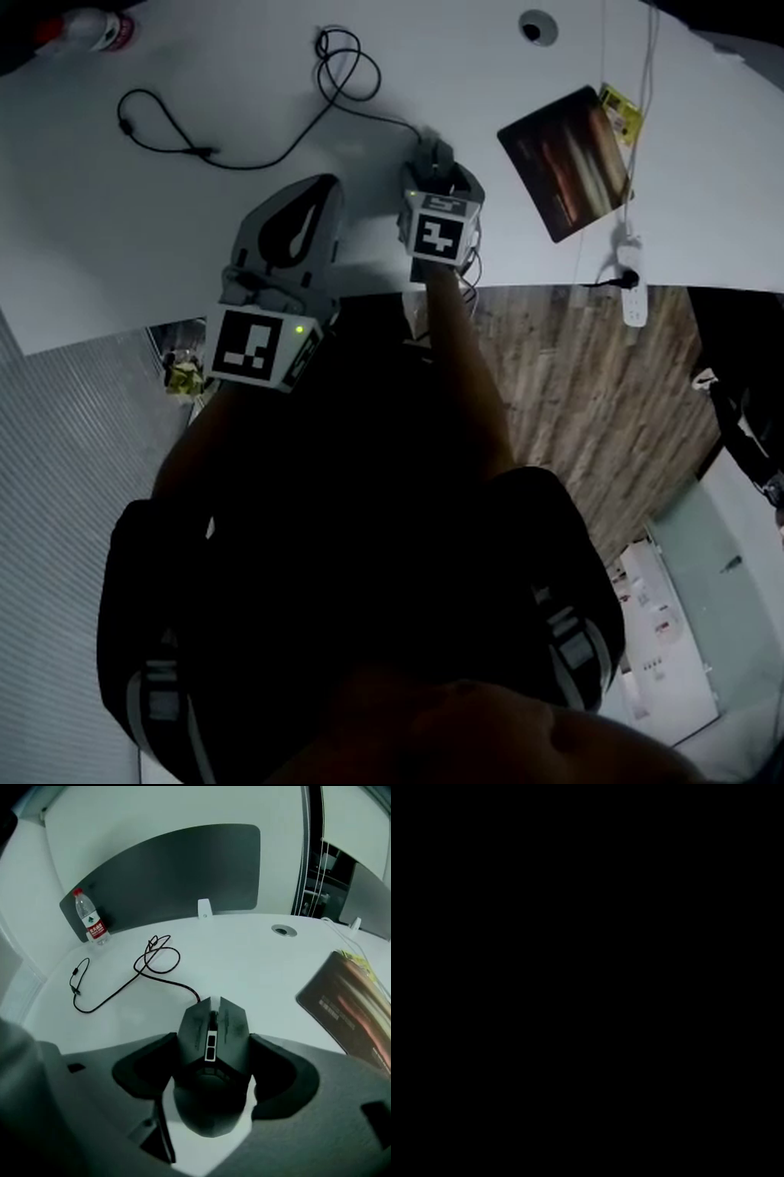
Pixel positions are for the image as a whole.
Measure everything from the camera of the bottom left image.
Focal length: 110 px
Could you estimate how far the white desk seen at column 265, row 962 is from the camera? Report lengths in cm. roughly 16.8cm
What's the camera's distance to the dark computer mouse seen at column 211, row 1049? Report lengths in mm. roughly 90mm
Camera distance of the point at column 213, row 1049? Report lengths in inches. roughly 3.5in
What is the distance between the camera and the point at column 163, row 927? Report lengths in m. roughly 0.335m
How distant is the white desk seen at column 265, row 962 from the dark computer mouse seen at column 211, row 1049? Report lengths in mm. roughly 157mm
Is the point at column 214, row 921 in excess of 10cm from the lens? yes
